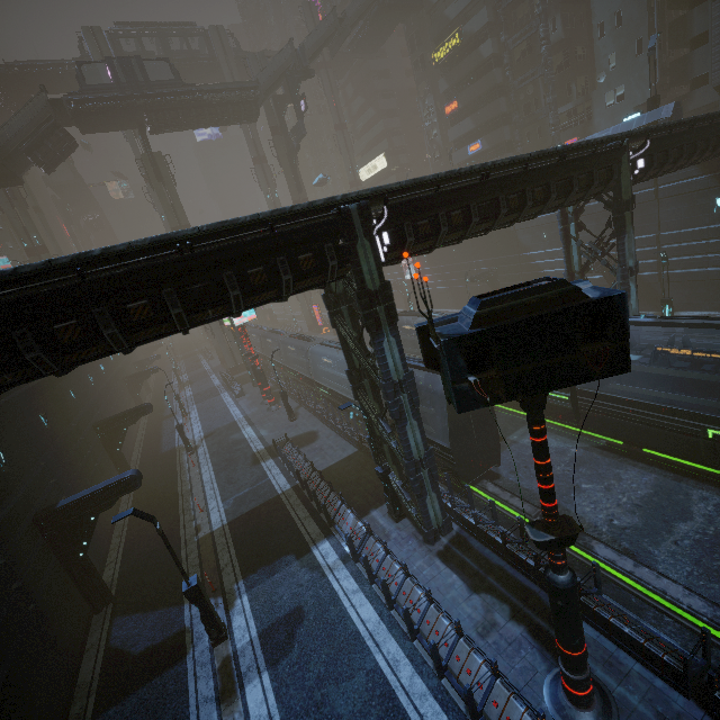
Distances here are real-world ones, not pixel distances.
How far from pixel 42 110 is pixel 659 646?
50.6m

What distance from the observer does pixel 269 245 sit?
8.66 metres

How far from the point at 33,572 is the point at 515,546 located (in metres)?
16.3

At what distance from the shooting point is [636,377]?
1625cm

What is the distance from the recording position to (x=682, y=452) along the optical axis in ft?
45.8

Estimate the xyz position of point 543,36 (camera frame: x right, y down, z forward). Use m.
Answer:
(18.76, -32.99, 36.72)

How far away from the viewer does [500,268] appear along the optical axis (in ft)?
129

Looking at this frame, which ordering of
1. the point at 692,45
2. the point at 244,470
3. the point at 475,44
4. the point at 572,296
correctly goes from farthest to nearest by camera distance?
the point at 475,44
the point at 692,45
the point at 244,470
the point at 572,296

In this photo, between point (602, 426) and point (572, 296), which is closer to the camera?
point (572, 296)

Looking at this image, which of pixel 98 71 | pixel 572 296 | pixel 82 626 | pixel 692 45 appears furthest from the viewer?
pixel 98 71

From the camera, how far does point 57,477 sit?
1672cm

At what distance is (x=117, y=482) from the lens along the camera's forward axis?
14.6m

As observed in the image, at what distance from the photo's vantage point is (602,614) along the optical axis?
29.6 feet

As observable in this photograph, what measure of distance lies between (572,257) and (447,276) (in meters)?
28.4

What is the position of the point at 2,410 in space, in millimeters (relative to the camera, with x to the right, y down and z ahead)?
(-14565, 2041, 14680)

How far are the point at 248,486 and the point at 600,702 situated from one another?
1744 cm

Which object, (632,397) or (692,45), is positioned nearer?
(632,397)

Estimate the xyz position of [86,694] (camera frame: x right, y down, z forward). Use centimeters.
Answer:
(-887, 1084, 1166)

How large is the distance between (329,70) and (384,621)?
2870 inches

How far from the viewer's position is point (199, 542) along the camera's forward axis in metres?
17.2

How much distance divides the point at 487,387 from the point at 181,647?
14131mm

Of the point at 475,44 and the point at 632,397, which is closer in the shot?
the point at 632,397

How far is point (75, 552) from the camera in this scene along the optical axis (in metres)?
14.3
